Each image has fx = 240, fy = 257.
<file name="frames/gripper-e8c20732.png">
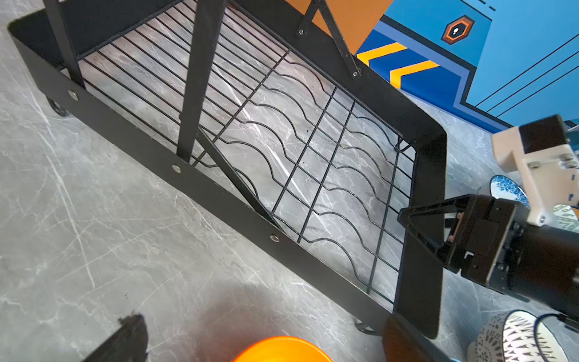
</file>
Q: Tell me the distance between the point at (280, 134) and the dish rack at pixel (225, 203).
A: Estimated: 5.5 inches.
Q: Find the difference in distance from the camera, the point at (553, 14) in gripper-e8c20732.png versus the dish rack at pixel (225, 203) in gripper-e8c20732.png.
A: My estimate is 9.7 inches.
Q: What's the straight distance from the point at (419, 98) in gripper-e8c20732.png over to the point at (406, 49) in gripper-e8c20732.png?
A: Around 5.2 inches, point to point.
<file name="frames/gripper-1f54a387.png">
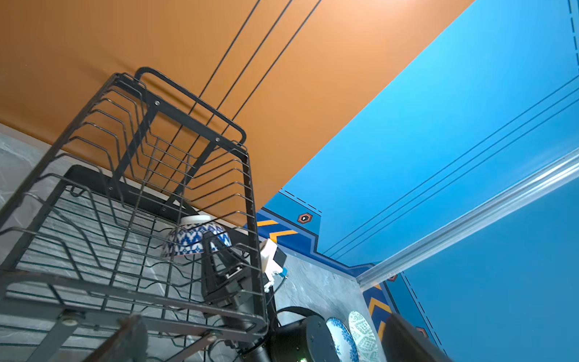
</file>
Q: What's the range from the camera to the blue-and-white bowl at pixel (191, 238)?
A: Estimated at 13.7 inches.
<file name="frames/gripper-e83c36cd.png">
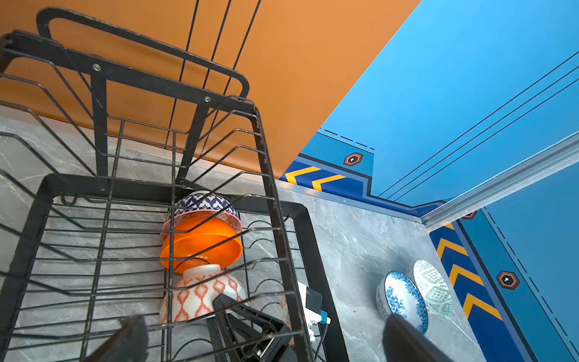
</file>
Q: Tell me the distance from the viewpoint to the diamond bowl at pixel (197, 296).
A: About 10.2 inches from the camera.
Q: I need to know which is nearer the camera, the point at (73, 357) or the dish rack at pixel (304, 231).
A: That's the point at (73, 357).
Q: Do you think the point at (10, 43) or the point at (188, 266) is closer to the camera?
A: The point at (10, 43), it seems.
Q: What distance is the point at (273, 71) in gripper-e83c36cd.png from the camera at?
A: Approximately 16.0 inches.
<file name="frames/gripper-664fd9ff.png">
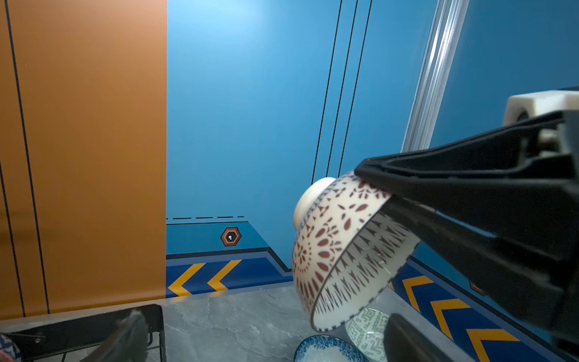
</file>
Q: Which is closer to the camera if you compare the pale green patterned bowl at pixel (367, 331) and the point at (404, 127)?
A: Going with the pale green patterned bowl at pixel (367, 331).
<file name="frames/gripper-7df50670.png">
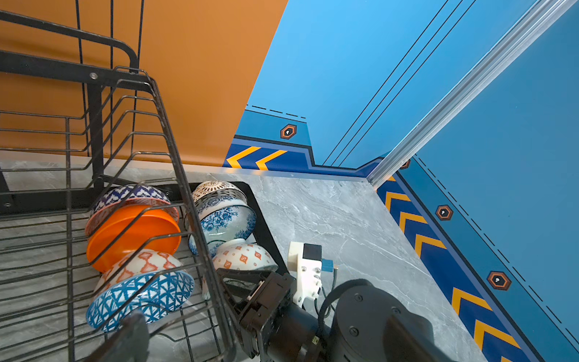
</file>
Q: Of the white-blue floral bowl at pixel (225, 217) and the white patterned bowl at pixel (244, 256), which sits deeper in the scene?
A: I'd go with the white-blue floral bowl.
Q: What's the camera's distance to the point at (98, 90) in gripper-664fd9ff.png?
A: 14.5 inches from the camera.
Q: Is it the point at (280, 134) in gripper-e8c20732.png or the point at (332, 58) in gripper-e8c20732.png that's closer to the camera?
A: I'd say the point at (280, 134) in gripper-e8c20732.png.
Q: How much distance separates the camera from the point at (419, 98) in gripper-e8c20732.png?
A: It's roughly 23.4 inches from the lens.
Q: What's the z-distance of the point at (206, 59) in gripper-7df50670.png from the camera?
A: About 16.2 inches from the camera.
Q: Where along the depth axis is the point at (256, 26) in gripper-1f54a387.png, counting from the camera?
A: 15.4 inches.
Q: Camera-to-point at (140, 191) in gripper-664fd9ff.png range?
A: Maybe 17.0 inches.
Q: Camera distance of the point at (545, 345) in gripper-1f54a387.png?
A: 25.5 inches, roughly.
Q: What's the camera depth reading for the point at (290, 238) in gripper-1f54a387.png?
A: Roughly 30.5 inches from the viewpoint.
